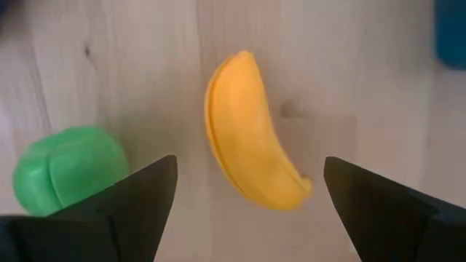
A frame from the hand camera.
- A sideways reach starts at the green apple and ends at the yellow banana. Which image direction is that, right or left?
= right
- If you had to point to where the green apple isn't, would you point right or left of centre?
= right
